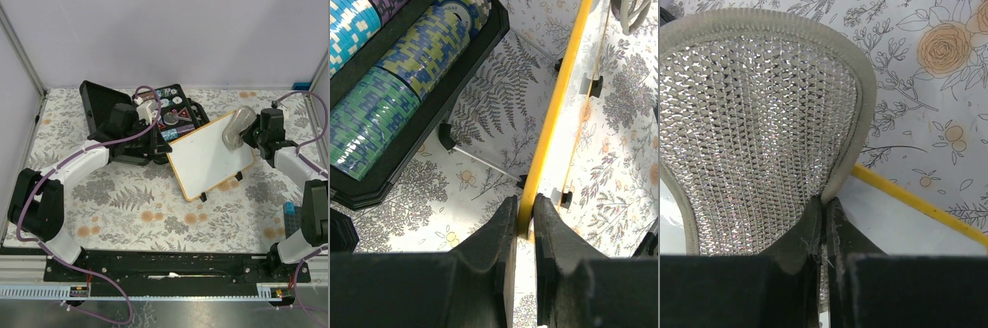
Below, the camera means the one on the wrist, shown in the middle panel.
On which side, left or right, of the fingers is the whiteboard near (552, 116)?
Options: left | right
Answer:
right
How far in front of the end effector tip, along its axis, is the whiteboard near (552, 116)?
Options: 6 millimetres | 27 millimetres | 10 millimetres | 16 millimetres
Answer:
27 millimetres
